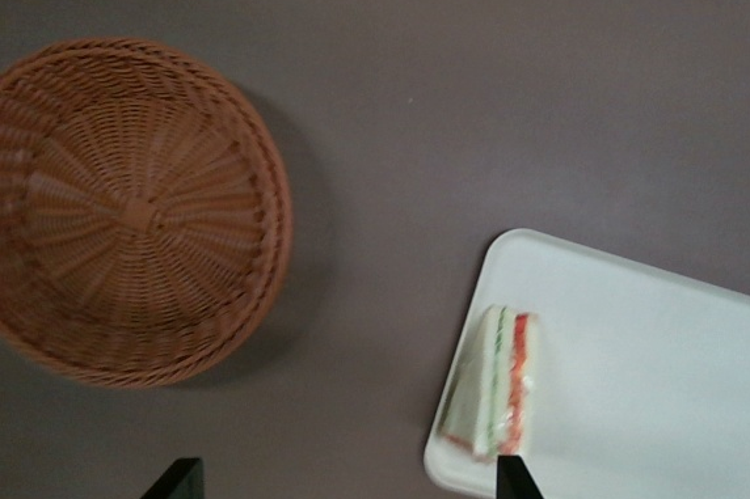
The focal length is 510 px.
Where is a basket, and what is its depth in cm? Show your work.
Location: (147, 203)
Opposite edges: (146, 41), (146, 385)
Apparent size = 385 - 41 = 344 px
Physical size ~ 28.9 cm
Distance from the camera = focal length * physical size / apparent size = 510 * 28.9 / 344 = 42.8 cm
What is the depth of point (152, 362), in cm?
44.2
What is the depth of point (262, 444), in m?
0.491
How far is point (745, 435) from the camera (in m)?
0.506
